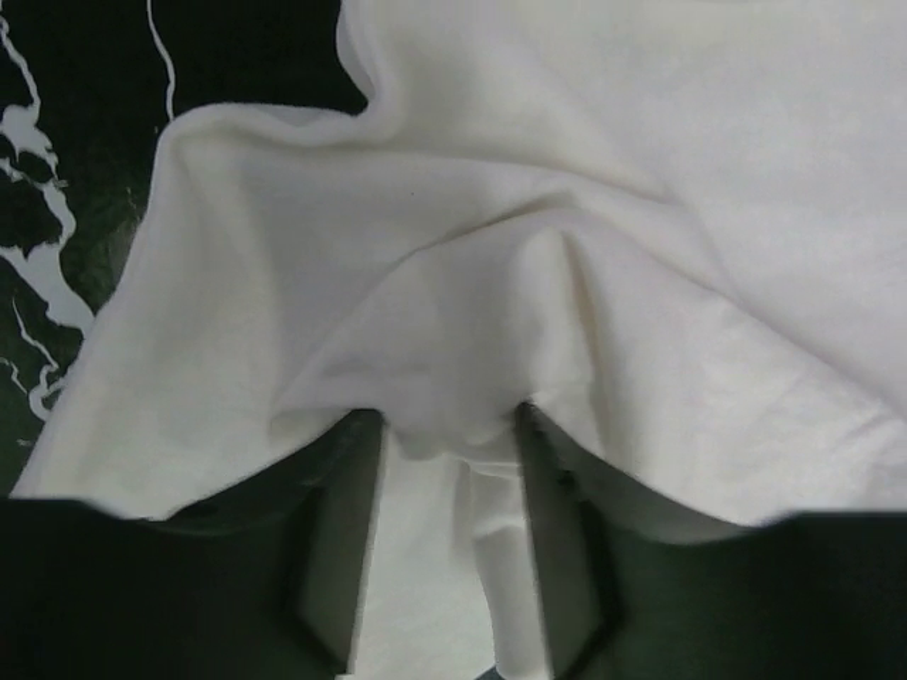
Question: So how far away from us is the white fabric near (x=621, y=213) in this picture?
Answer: 5.8in

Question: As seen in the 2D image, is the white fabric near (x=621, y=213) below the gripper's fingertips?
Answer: no

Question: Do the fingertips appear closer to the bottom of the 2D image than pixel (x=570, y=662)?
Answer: no

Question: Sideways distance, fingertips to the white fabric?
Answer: 1.8in to the right

